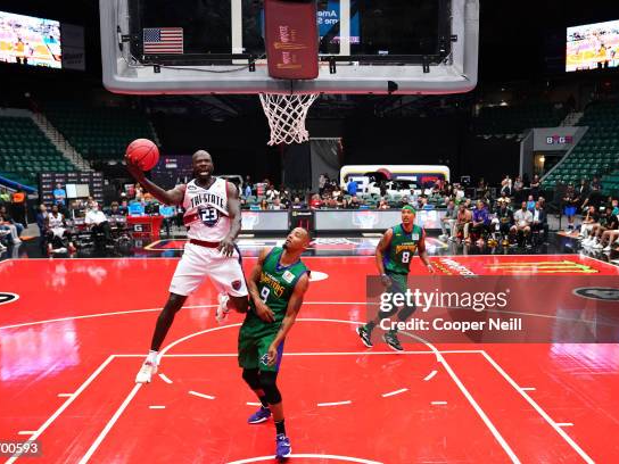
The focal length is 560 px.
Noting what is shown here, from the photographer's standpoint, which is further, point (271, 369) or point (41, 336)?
point (41, 336)

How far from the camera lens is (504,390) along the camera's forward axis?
5.94 m

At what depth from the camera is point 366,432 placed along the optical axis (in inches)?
197

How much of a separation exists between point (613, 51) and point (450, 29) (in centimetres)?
2451

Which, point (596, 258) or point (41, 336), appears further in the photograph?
point (596, 258)

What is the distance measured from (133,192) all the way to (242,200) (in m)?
5.22

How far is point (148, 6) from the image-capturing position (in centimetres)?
811

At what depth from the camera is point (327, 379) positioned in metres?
6.31

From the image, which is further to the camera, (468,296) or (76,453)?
(468,296)

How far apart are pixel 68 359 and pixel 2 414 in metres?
1.55

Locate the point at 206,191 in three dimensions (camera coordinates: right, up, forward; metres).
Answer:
(-0.93, 0.37, 5.10)

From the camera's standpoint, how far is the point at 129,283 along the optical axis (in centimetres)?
1147

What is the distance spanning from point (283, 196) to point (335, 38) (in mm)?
14076

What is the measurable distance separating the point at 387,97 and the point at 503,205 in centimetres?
1687

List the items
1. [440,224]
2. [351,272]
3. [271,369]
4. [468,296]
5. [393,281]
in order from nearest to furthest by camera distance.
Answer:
[271,369]
[393,281]
[468,296]
[351,272]
[440,224]

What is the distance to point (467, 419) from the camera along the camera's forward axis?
5265mm

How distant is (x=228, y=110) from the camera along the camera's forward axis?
32.6 metres

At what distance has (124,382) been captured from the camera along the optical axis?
619cm

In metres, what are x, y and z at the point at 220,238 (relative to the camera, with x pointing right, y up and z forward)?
(-0.83, -0.06, 5.21)

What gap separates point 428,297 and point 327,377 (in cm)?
411

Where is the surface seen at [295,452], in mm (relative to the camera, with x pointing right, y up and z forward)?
(-118, -1832, 4683)

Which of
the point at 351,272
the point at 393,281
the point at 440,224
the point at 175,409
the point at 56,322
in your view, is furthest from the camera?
the point at 440,224

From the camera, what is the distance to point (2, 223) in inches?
655
